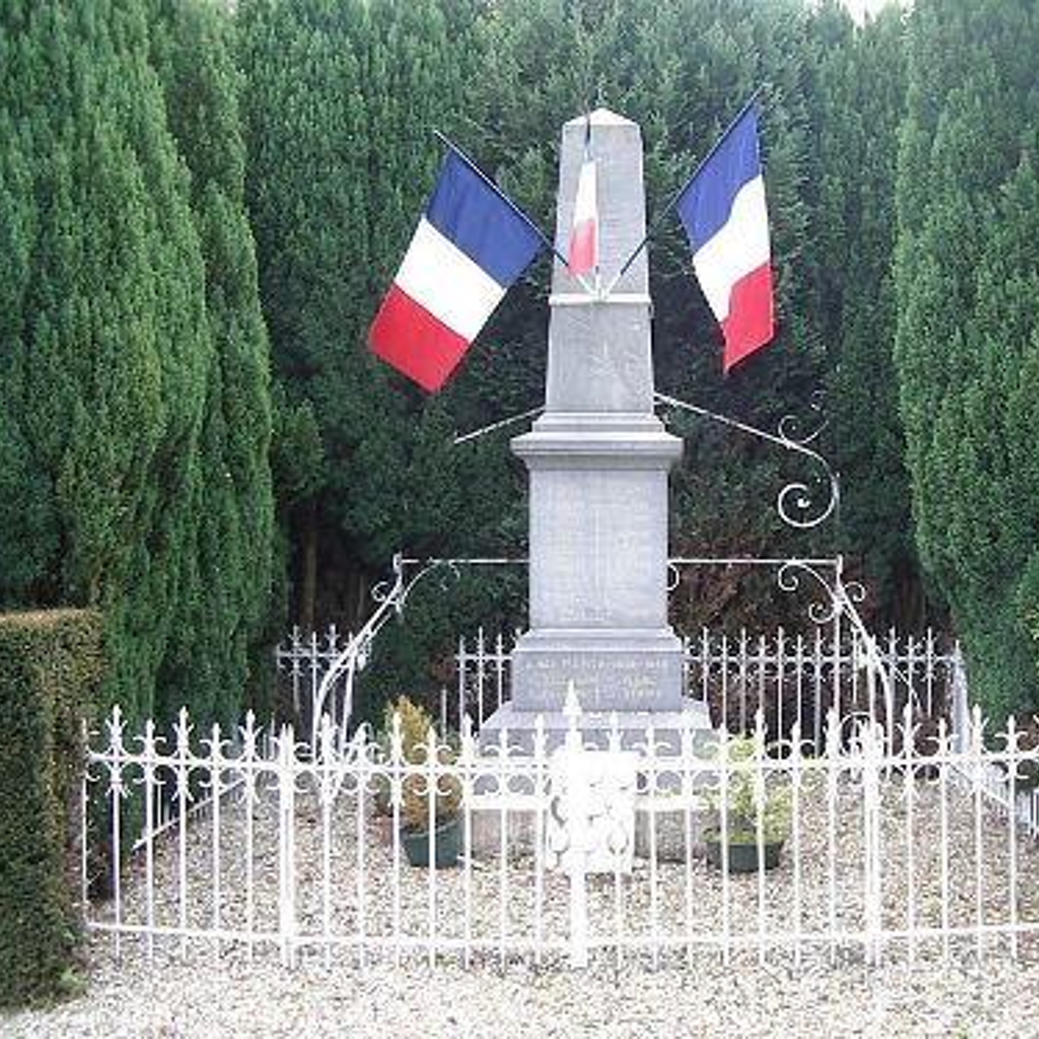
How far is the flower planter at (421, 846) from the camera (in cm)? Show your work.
Edge pixels: (400, 842), (462, 842)
Actual size ~ 32.0 cm
Apparent size = 462 - 400 = 62 px
Focal length ~ 1400 px
Depth = focal length * actual size / apparent size = 1400 * 32.0 / 62 = 722.6 cm
